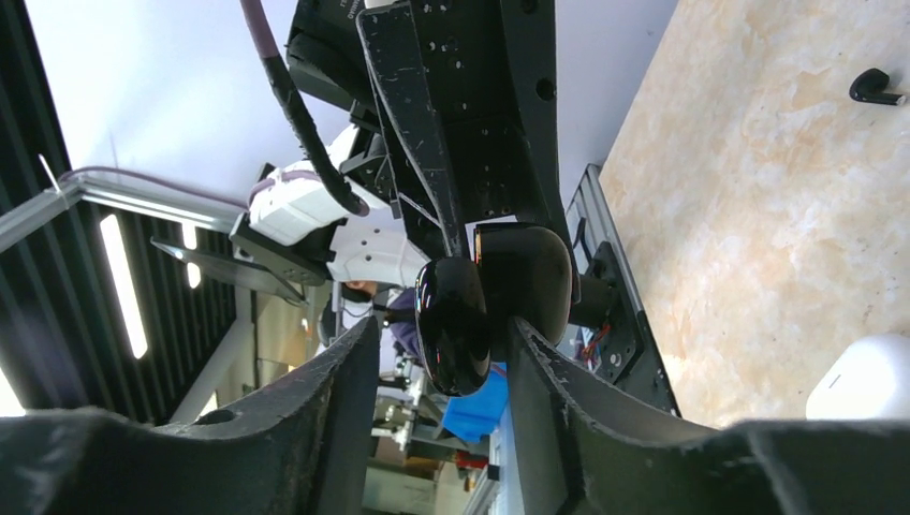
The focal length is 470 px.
Lateral offset, tool tip to the earbud at <875, 86>?

9.7 inches right.

How far ahead along the tool axis is the earbud at <875, 86> from the TCP?

About 6.6 inches.

